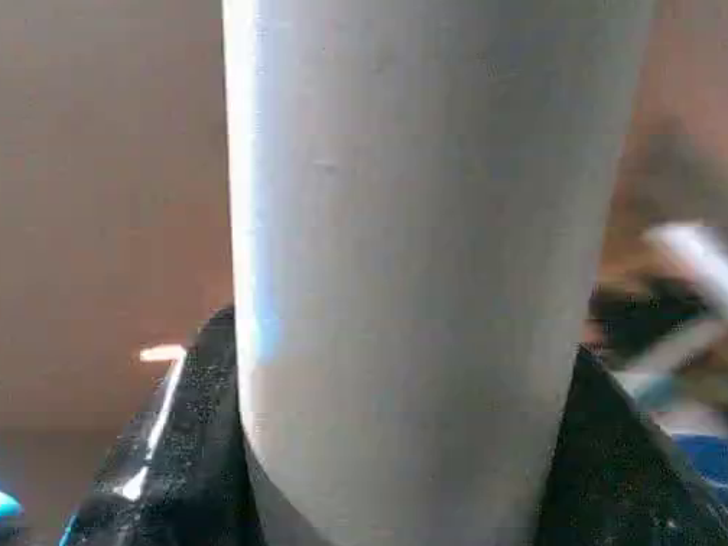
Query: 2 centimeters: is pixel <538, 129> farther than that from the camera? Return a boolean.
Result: True
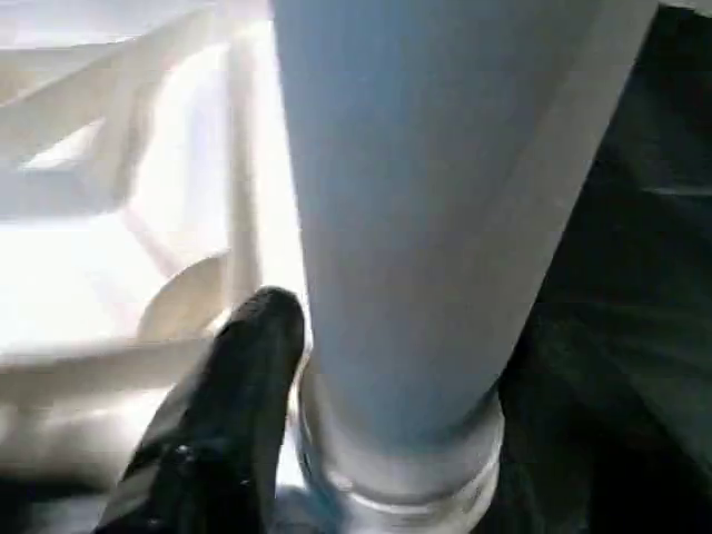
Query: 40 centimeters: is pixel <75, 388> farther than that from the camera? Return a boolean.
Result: False
